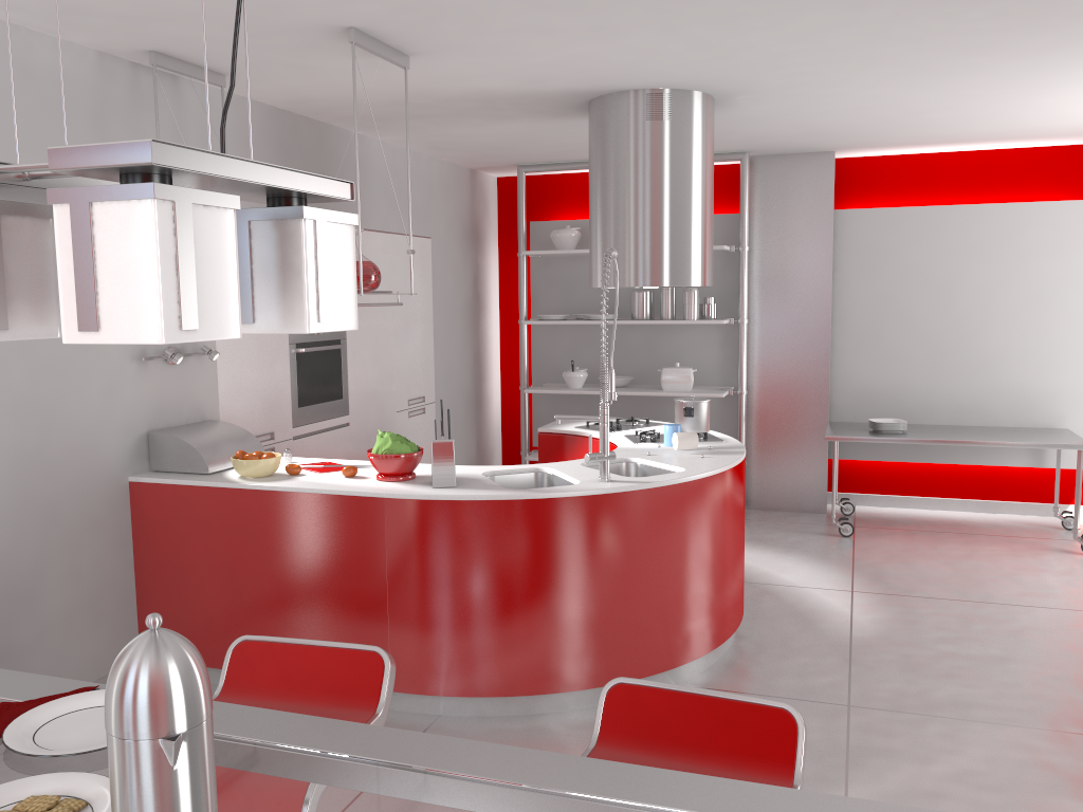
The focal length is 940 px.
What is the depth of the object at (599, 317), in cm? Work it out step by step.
Opposite edges: (582, 316), (614, 317)
Actual size ≈ 23.7 cm
Size in pixels = √((614 − 582)² + (317 − 316)²) = 32 px
Depth = focal length × actual size / size in pixels = 940 × 23.7 / 32 = 696.2 cm
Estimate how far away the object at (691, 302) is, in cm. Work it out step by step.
Opposite edges: (691, 287), (690, 320)
Actual size ≈ 23.7 cm
Size in pixels = √((691 − 690)² + (320 − 287)²) = 33 px
Depth = focal length × actual size / size in pixels = 940 × 23.7 / 33 = 675.1 cm
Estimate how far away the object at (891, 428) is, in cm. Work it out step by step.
Opposite edges: (868, 426), (907, 427)
Actual size ≈ 26.1 cm
Size in pixels = √((907 − 868)² + (427 − 426)²) = 39 px
Depth = focal length × actual size / size in pixels = 940 × 26.1 / 39 = 629.1 cm
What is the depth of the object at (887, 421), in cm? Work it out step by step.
Opposite edges: (868, 420), (906, 421)
Actual size ≈ 26.0 cm
Size in pixels = √((906 − 868)² + (421 − 420)²) = 38 px
Depth = focal length × actual size / size in pixels = 940 × 26.0 / 38 = 643.2 cm
